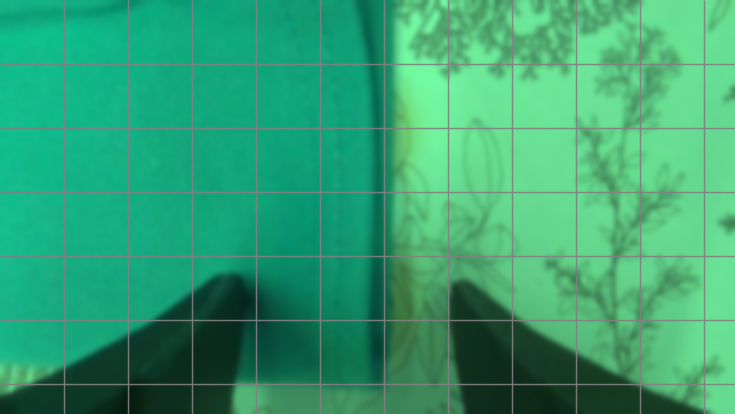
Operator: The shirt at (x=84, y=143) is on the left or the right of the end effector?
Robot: left
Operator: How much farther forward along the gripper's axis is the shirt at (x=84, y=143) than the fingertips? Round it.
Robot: roughly 0.03 meters
